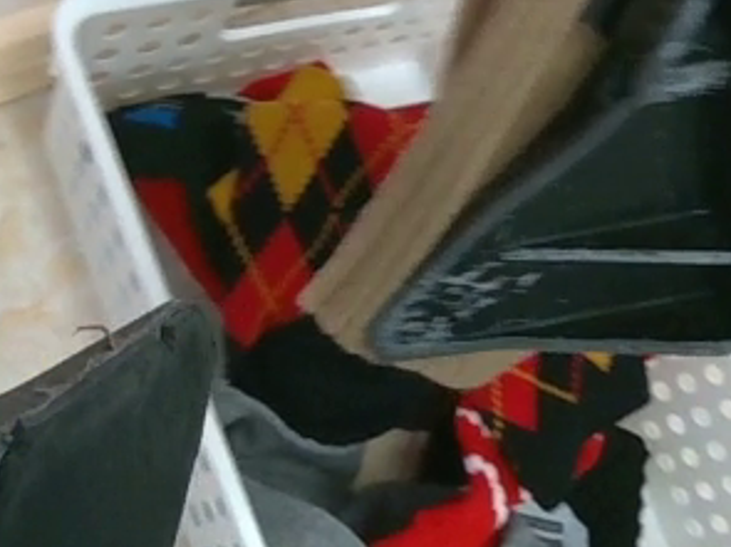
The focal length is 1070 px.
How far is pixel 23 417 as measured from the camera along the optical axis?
0.106 meters

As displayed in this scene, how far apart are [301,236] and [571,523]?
0.164 metres

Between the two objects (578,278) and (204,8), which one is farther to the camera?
(204,8)

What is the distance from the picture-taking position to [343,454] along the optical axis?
14.95 inches

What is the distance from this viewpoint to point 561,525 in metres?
0.425

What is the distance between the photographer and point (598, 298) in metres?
0.210

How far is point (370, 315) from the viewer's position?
0.216 meters

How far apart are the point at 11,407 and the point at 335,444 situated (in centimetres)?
26.7

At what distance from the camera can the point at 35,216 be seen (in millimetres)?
397

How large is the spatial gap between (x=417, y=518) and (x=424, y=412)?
48 mm

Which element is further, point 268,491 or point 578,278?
point 268,491

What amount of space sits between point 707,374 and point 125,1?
0.838ft

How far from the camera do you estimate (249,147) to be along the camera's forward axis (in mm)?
360

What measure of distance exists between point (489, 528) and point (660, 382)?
113 mm

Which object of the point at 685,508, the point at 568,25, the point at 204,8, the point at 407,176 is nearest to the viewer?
the point at 568,25

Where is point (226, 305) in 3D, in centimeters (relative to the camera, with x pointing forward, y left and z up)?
(36.7, 4.5, -1.0)

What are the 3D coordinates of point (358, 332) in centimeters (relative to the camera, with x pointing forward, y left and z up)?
(21.9, 0.1, -1.2)

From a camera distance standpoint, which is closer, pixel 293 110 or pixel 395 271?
pixel 395 271

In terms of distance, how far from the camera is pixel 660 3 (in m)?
0.173

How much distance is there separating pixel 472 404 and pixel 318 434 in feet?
0.174

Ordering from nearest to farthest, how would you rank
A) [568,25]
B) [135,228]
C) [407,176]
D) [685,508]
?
[568,25] < [407,176] < [135,228] < [685,508]

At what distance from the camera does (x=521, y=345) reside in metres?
0.219

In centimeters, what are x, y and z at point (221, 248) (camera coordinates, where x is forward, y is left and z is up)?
(36.6, 4.6, 0.9)
